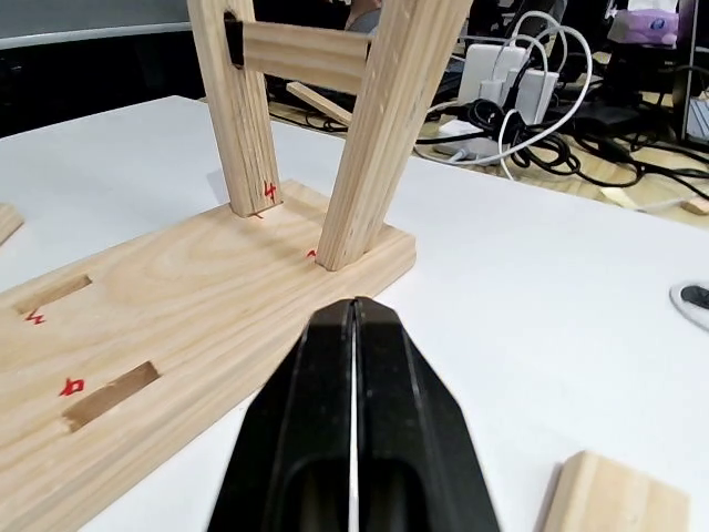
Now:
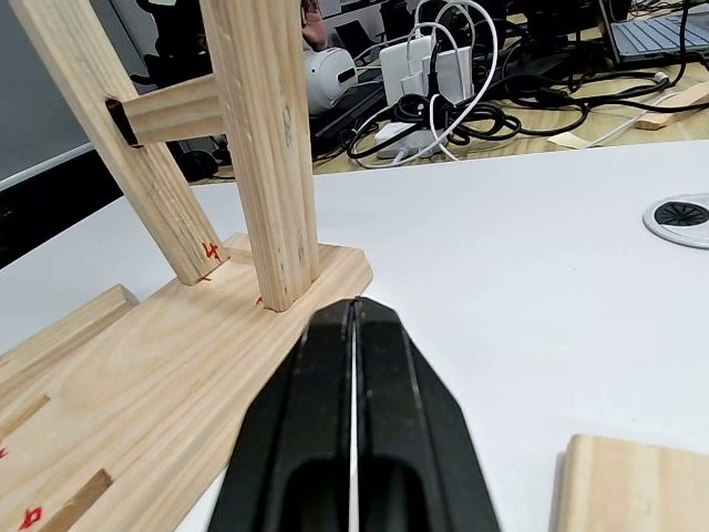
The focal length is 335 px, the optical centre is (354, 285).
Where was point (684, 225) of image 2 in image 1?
[703, 307]
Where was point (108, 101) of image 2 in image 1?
[226, 13]
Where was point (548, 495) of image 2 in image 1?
[538, 497]
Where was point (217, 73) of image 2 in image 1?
[378, 40]
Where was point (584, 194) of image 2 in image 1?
[623, 253]
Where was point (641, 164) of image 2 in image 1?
[680, 244]
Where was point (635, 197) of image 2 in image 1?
[667, 272]
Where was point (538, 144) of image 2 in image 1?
[590, 191]
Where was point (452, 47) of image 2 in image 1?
[542, 68]
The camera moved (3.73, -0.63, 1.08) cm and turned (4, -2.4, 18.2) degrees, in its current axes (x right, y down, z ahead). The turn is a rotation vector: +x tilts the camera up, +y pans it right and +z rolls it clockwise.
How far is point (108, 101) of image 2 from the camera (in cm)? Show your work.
Match in image 1: (226, 13)
Lens distortion: small
Corrected for the turn = (226, 13) rotated by (-4, 2.4, -18.2) degrees = (178, 101)
Disparity in x = 178 - 108 = 70 px
Pixels from centre = 178 - 354 = -176 px
Depth = (focal length * move right - pixels from centre * move ahead) / disparity = (335 * 3.73 - (-176) * 1.08) / 70 = (1249.55 - (-190.08)) / 70 = 1439.63 / 70 = 20.6 cm
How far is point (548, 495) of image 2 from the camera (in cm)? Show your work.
Match in image 1: (538, 497)
Lens distortion: small
Corrected for the turn = (538, 497) rotated by (-4, 2.4, -18.2) degrees = (631, 461)
Disparity in x = 631 - 548 = 83 px
Pixels from centre = 631 - 354 = 277 px
Depth = (focal length * move right - pixels from centre * move ahead) / disparity = (335 * 3.73 - 277 * 1.08) / 83 = (1249.55 - 299.16) / 83 = 950.39 / 83 = 11.5 cm
